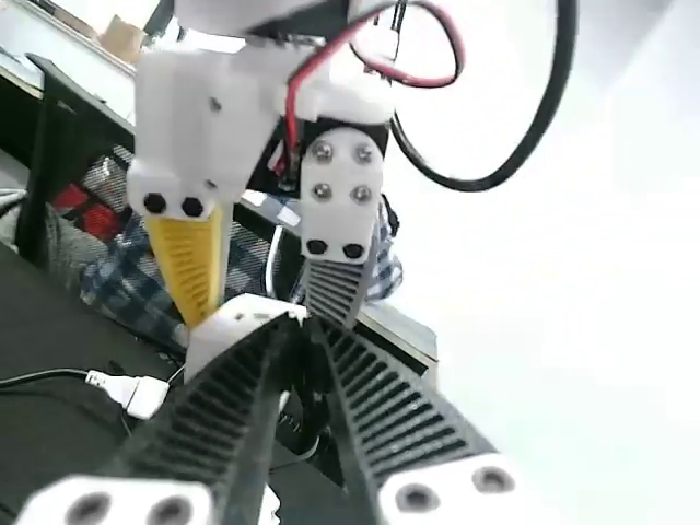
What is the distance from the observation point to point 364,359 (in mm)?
110

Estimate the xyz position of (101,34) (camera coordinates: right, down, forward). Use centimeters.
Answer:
(-99.4, -90.7, 204.2)

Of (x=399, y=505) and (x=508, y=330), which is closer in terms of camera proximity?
(x=399, y=505)

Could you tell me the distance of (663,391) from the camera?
1188 mm

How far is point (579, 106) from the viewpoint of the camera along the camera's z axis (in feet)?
4.831

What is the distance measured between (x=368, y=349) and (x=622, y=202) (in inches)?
59.95

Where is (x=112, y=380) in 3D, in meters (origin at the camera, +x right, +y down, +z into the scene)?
(-0.202, 0.108, 0.434)

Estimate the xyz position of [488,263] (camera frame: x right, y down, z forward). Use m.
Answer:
(0.435, 0.022, 1.495)

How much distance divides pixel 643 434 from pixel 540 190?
69.9cm

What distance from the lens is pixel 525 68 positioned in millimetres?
1562

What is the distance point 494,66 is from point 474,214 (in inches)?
18.80

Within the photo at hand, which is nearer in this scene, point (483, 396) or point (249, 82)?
point (249, 82)

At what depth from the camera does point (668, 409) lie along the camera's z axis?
116.9 centimetres

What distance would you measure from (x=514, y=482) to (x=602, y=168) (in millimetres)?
1573

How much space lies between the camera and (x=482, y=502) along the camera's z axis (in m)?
0.074

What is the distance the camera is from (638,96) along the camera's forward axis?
4.759 feet

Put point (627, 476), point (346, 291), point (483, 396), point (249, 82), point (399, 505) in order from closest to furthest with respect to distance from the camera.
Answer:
1. point (399, 505)
2. point (249, 82)
3. point (346, 291)
4. point (627, 476)
5. point (483, 396)

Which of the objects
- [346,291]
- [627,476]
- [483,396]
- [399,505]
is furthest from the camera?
[483,396]

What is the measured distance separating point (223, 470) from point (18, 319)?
0.451 metres

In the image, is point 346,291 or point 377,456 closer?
point 377,456

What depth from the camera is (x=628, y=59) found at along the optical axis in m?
1.464

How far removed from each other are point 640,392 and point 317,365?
1357mm

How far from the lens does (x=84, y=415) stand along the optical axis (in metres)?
0.377
